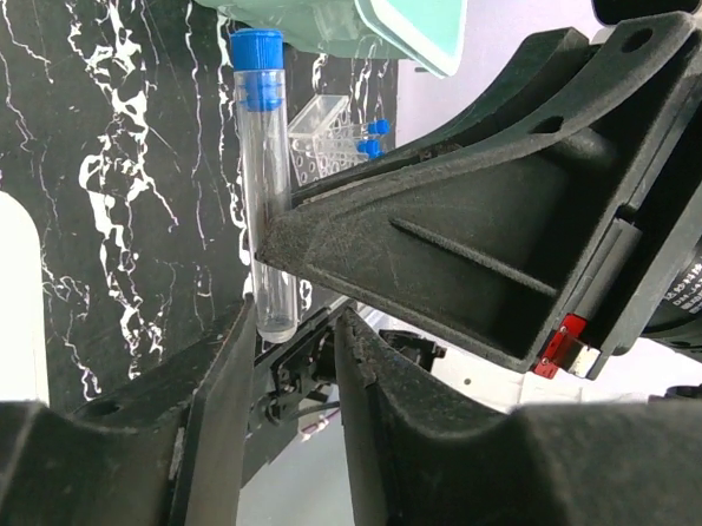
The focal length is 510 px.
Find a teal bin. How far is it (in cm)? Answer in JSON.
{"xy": [352, 7], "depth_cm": 27.7}
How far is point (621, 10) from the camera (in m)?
0.177
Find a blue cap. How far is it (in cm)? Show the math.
Pixel: (258, 45)
Edges: (231, 50), (282, 48)
Span in pixels = sqrt((282 - 231)^2 + (50 - 48)^2) = 51 px
Real span ≈ 1.2 cm
Distance from the camera = focal length * real span / span in pixels = 510 * 1.2 / 51 = 12.0 cm
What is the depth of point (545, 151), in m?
0.134
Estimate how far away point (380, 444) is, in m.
0.061
